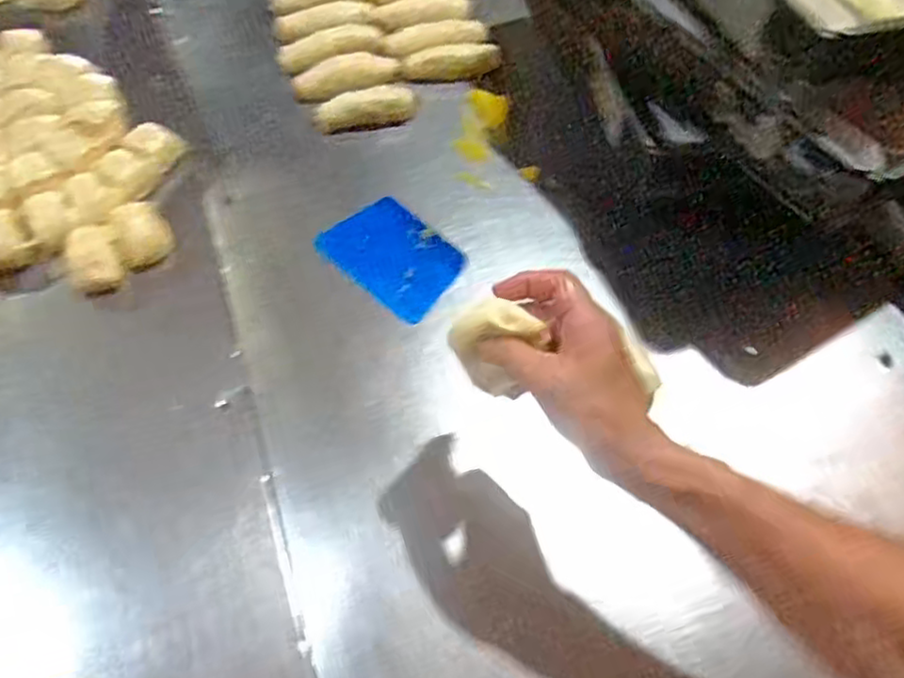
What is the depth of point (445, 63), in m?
0.746
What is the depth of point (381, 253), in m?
0.644
